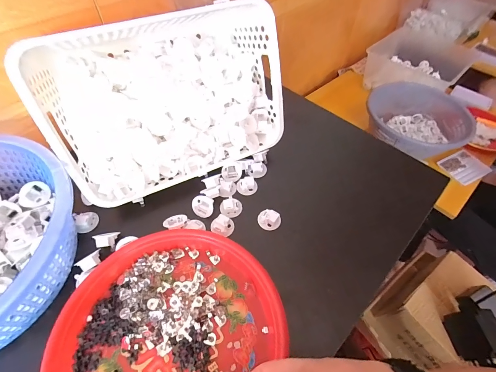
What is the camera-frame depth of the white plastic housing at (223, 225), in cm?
37.1
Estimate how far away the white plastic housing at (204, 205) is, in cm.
39.0
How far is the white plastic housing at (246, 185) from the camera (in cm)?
41.6
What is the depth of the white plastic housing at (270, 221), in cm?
38.0
